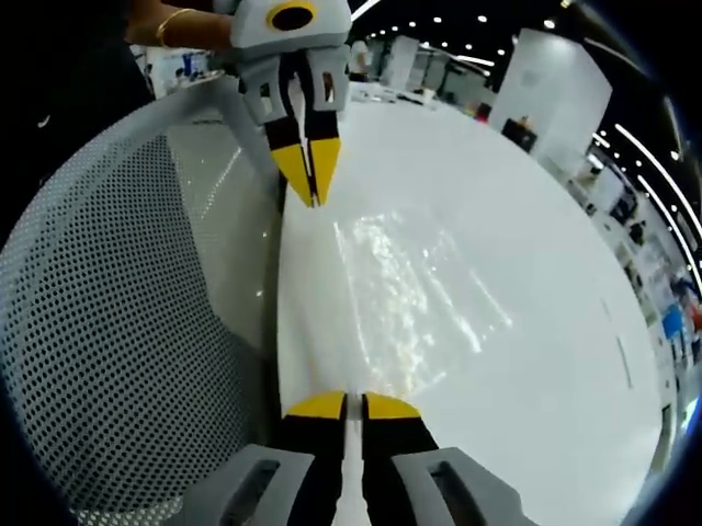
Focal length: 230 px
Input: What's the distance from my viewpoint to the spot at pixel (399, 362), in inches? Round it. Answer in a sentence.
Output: The camera is separated from the spot at pixel (399, 362) by 6in.
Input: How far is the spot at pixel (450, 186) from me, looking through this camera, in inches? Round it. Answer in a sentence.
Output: The spot at pixel (450, 186) appears at a camera distance of 13in.
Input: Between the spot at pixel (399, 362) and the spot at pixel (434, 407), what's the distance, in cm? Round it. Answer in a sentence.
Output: The 3D distance between the spot at pixel (399, 362) and the spot at pixel (434, 407) comes to 4cm.
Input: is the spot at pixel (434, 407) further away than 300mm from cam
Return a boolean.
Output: False
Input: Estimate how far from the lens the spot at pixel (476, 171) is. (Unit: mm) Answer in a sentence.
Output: From the lens, the spot at pixel (476, 171) is about 409mm away.
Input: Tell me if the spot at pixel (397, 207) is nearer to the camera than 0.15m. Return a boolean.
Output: False
